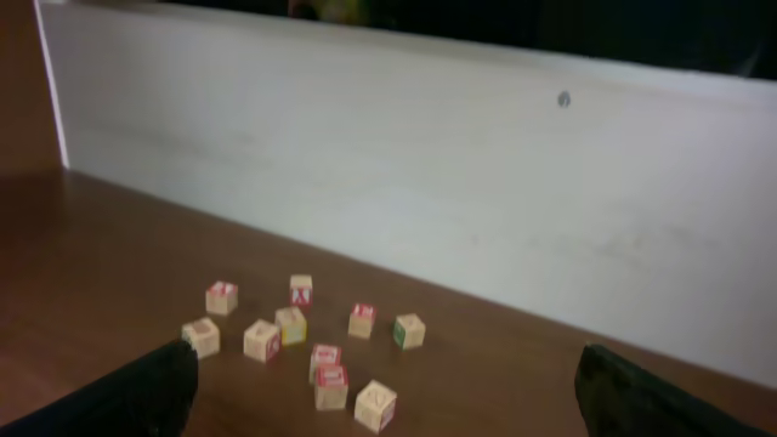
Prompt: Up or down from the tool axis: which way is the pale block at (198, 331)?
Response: Down

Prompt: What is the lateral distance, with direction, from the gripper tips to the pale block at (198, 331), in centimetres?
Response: Left by 21.1 centimetres

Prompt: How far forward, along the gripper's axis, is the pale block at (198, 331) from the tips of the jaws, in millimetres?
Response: 272 millimetres

